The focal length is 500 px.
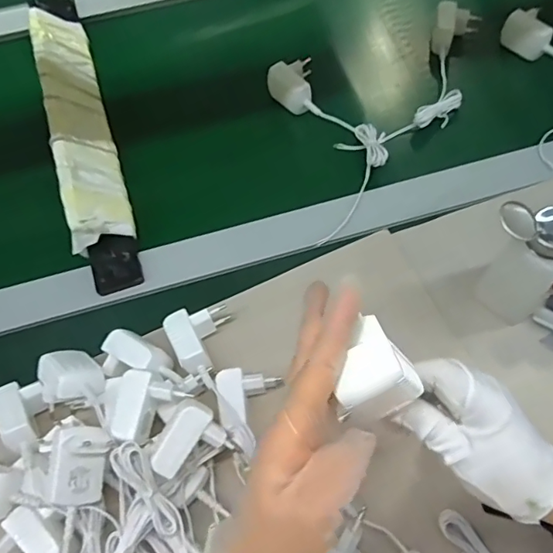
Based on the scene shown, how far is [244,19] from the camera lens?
2.459 ft

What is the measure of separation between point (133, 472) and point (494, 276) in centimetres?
37.9

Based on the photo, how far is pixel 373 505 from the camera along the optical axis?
43.0 cm

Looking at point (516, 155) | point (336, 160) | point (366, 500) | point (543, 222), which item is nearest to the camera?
point (543, 222)

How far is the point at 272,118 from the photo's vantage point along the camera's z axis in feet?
2.177

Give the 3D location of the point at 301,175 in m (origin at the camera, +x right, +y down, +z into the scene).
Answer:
(0.037, -0.135, 0.677)

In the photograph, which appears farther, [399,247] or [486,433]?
[399,247]

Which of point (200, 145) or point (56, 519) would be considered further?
point (200, 145)

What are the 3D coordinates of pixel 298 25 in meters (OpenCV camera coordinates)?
(0.035, -0.363, 0.742)

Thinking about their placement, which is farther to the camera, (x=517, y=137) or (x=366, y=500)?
(x=517, y=137)

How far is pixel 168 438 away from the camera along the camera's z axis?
0.386 metres

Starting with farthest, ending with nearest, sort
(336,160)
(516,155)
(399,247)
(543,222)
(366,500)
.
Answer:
1. (336,160)
2. (516,155)
3. (399,247)
4. (366,500)
5. (543,222)

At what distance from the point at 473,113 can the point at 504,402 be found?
432 mm

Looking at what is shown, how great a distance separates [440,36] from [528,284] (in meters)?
0.358

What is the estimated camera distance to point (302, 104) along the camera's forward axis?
0.621 metres

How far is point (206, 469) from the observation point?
0.426 metres

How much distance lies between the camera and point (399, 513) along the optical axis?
42.7cm

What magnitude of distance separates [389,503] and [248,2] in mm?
694

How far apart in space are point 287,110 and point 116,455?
457mm

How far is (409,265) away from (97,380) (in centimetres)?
31.9

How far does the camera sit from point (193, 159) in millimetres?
683

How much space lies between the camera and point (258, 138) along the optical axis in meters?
0.673

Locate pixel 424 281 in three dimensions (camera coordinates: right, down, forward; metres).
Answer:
(0.154, 0.006, 0.504)
